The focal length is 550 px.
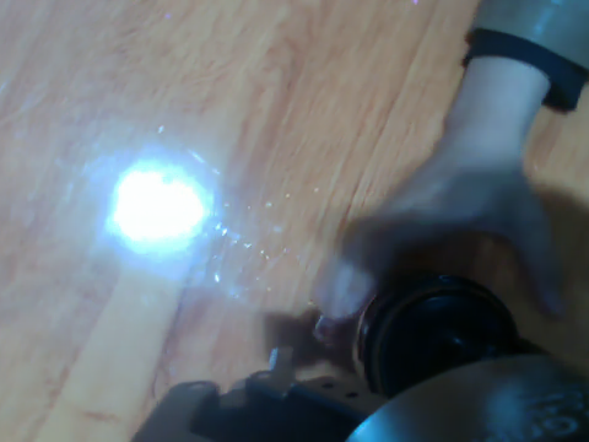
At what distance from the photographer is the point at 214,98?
0.324 meters

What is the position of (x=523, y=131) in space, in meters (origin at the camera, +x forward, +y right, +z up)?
(0.304, 0.126, 0.049)

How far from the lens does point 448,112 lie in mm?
335

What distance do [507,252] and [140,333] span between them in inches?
8.82

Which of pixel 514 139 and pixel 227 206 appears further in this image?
pixel 227 206

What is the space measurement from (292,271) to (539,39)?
18.3 cm

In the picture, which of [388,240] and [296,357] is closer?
[388,240]

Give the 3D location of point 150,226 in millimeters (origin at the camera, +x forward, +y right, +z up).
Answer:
(320, -83, -3)

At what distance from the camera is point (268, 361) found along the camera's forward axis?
0.326 metres

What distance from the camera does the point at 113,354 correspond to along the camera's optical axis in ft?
1.045

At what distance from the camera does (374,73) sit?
0.333 m

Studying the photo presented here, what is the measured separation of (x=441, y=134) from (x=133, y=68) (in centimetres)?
18.5

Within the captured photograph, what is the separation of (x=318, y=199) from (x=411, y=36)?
0.373 feet

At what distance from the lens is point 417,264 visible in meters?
0.333

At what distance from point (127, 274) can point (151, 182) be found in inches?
2.14

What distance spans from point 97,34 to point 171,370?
19.6 cm

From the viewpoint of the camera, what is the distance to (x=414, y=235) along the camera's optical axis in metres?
0.296

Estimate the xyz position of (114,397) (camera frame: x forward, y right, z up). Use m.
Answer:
(0.318, -0.102, -0.100)

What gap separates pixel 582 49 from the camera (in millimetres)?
290

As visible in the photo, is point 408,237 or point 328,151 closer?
point 408,237

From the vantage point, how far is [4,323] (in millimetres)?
313
